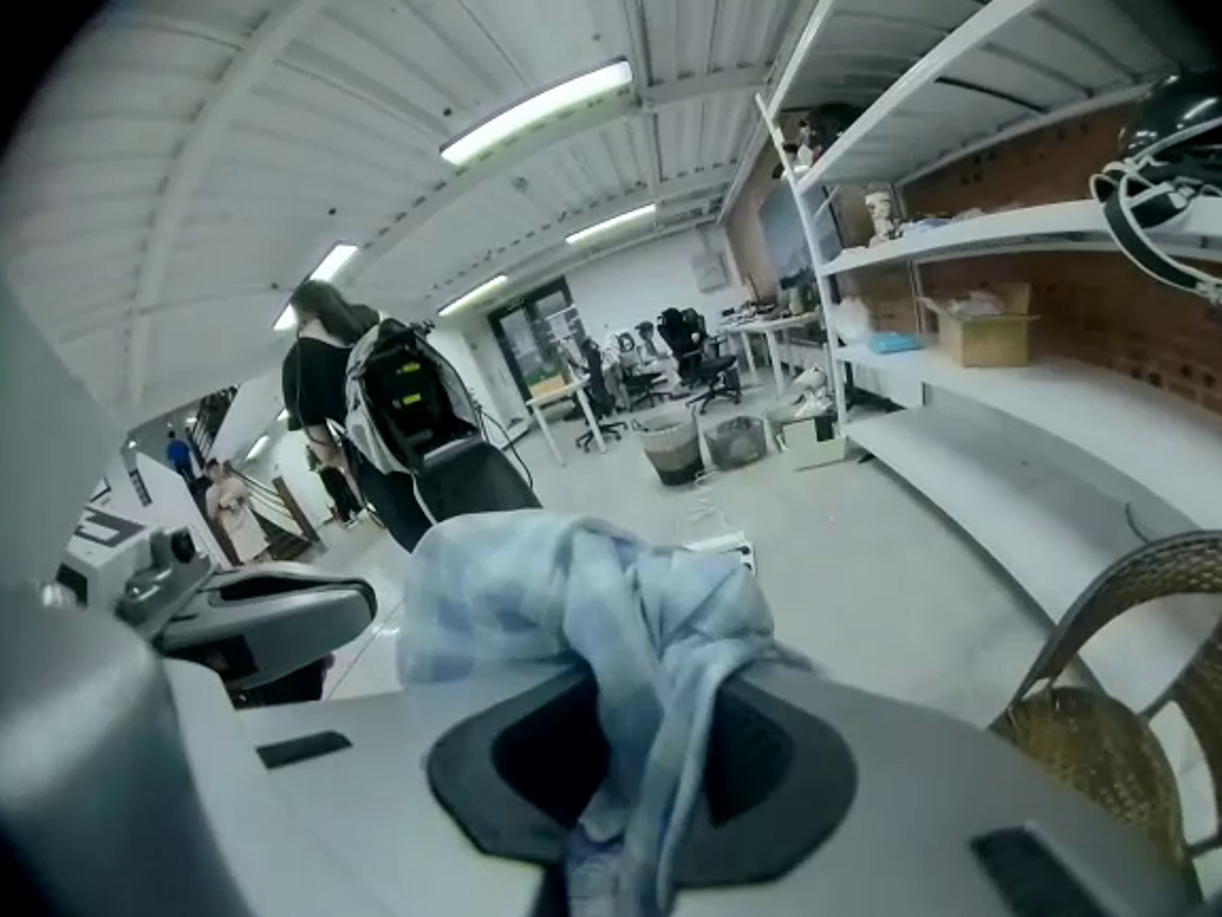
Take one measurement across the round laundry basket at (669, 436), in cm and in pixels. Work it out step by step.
Real size ≈ 31.4 cm
Edge pixels: (651, 458), (696, 435)
Apparent size = √((696 − 651)² + (458 − 435)²) = 51 px
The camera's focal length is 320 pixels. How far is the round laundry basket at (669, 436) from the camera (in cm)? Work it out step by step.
Depth = focal length × real size ÷ apparent size = 320 × 31.4 ÷ 51 = 197.0 cm
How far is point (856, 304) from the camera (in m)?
1.296
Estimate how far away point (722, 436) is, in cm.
201.6
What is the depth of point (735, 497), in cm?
173.7
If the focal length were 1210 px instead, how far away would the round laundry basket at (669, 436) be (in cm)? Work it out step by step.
Depth = focal length × real size ÷ apparent size = 1210 × 31.4 ÷ 51 = 745.0 cm
